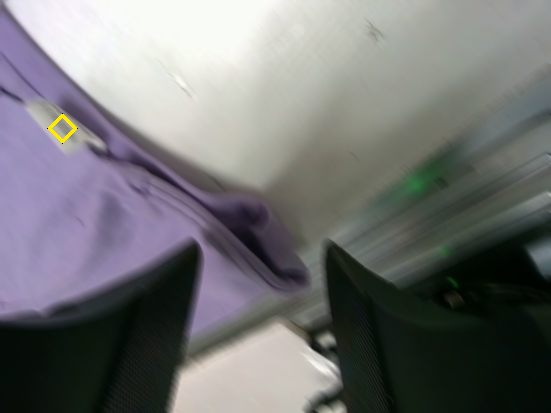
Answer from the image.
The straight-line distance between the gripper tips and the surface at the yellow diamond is 3.7 inches.
